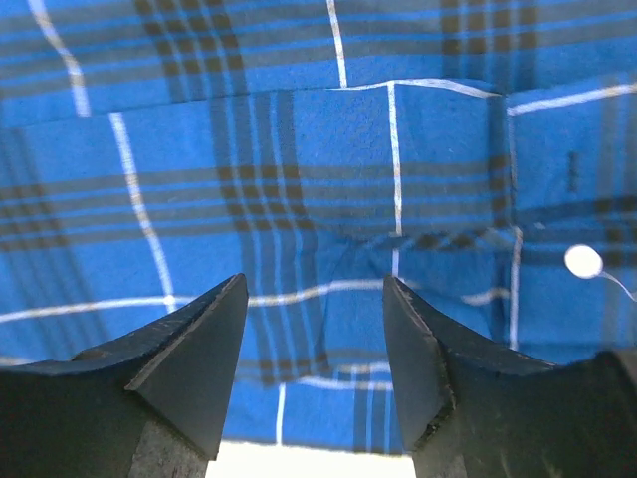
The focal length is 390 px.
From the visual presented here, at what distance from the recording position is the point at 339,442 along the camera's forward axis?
221 millimetres

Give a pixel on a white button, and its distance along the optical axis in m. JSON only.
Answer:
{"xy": [583, 261], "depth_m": 0.168}

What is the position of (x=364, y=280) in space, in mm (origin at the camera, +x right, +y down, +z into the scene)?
(18, 21, 190)

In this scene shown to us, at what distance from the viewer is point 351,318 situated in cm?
19.9

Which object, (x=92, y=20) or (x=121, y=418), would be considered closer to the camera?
(x=121, y=418)

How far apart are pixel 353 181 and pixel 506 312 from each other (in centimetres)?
9.4

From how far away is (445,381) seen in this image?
6.7 centimetres

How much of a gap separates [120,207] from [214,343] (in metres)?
0.116

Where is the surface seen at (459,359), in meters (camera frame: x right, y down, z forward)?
(0.024, 0.022, 0.070)

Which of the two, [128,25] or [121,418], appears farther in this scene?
[128,25]

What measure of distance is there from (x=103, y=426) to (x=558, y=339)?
0.188 m

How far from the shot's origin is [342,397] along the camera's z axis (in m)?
0.216

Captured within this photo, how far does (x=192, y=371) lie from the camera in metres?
0.091

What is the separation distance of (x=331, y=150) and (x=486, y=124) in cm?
6.4

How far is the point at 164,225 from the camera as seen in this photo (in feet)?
0.626

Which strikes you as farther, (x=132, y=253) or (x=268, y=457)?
(x=268, y=457)

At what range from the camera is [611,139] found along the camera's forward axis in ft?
0.503

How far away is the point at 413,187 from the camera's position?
6.67 inches
